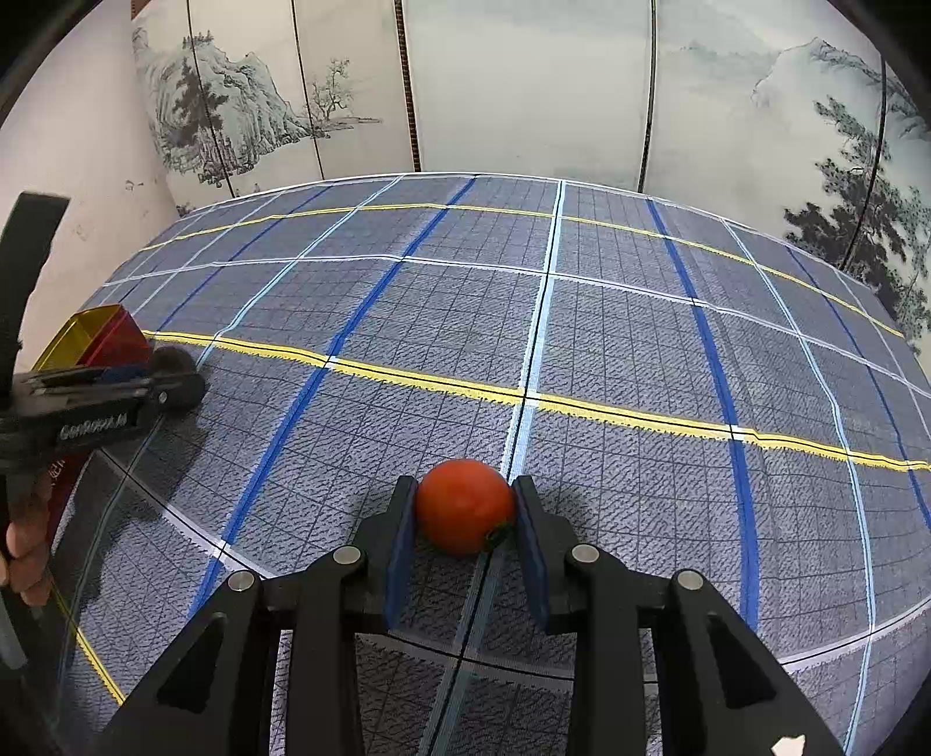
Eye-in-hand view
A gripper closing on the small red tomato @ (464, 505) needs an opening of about 1.1 inches.
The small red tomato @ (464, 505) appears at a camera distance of 3.9 inches.
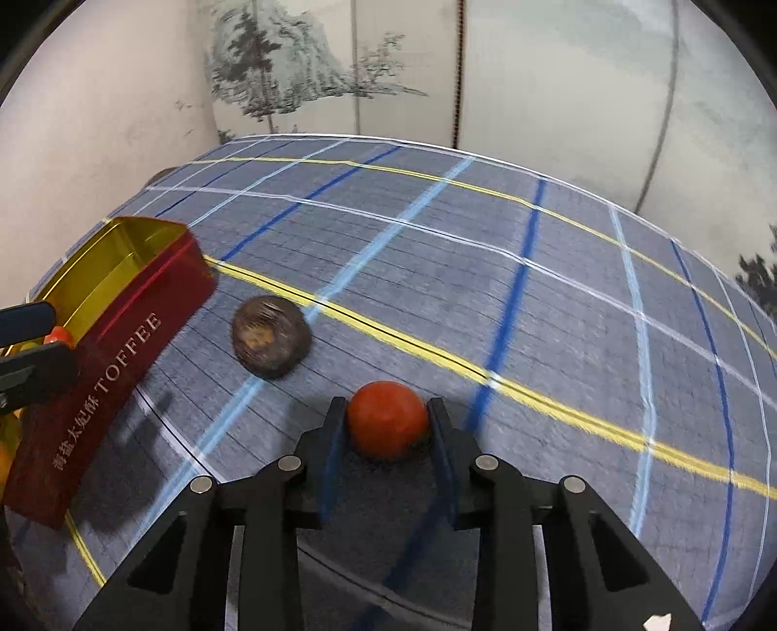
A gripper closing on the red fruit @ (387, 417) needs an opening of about 1.1 inches.
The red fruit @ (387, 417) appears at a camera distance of 3.8 inches.
